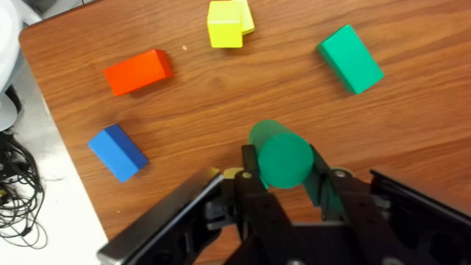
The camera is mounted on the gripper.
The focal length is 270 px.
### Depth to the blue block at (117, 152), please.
29.3 cm from the camera.

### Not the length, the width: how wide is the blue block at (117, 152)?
Somewhere near 3.8 cm.

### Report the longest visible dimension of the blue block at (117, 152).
Approximately 5.8 cm.

